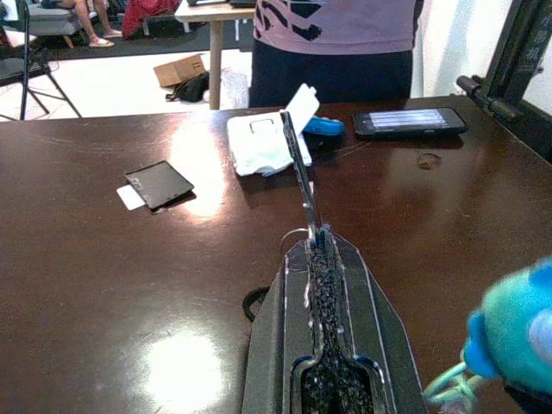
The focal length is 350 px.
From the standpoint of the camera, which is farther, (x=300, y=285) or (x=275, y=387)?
(x=300, y=285)

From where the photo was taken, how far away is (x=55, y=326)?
28.0 centimetres

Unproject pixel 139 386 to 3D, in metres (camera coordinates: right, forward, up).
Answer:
(-0.096, 0.241, -0.125)

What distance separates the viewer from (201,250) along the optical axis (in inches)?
13.61

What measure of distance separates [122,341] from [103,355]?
1.6cm

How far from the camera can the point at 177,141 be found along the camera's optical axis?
521 mm

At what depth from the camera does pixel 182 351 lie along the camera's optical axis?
10.33 inches

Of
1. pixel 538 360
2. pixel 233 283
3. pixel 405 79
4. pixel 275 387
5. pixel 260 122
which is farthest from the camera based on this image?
pixel 405 79

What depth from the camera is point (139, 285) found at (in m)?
0.31

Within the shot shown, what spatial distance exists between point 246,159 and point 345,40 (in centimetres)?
31.0

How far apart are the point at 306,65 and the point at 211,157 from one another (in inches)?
10.98

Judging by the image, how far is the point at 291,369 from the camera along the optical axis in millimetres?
64

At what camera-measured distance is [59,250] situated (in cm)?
35.0

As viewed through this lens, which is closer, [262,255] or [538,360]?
[538,360]

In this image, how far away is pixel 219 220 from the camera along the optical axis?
38.1 centimetres

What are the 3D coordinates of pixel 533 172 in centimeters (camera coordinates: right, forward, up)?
(32.2, 44.1, 4.1)

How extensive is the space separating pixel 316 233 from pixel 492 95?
905mm

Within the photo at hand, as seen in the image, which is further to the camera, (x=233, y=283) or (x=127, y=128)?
(x=127, y=128)

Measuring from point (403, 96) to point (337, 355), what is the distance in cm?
67.1

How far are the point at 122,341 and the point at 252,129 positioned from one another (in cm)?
30.7

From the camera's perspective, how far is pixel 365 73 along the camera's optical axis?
0.63 m

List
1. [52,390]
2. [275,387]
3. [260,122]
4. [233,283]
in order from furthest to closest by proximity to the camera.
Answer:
1. [260,122]
2. [233,283]
3. [52,390]
4. [275,387]

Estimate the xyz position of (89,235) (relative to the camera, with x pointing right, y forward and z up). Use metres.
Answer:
(-0.197, 0.365, -0.031)
